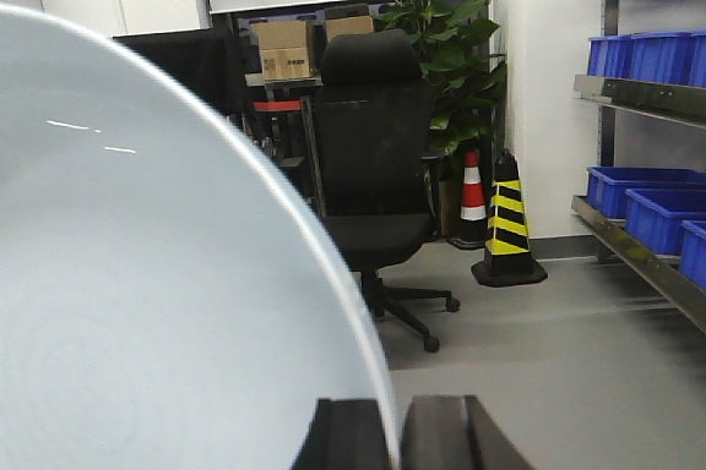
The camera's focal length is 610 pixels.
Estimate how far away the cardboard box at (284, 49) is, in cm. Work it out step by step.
Physical size ≈ 28.7 cm
Endpoints: (260, 51), (313, 48)
Apparent size = √((313 - 260)² + (51 - 48)²) = 53 px
Depth = focal length · physical size / apparent size = 610 · 28.7 / 53 = 330.3 cm
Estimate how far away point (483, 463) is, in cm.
9.0
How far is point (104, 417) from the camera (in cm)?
16.6
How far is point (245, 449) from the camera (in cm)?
15.7
